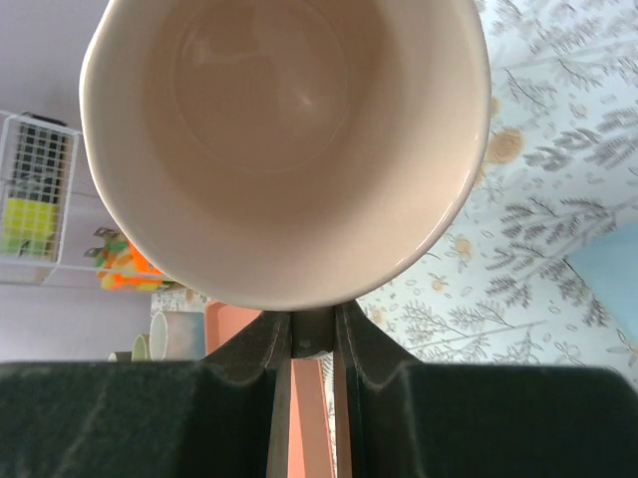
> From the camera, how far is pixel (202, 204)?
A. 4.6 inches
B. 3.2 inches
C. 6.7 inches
A
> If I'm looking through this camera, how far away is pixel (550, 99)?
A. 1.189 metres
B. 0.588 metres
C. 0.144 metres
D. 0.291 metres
D
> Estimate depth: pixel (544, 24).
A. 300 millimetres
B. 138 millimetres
A
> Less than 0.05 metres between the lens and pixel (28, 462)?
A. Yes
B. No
A
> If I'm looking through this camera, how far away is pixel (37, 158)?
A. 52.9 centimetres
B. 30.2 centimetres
A
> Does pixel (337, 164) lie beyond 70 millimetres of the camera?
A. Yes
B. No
A
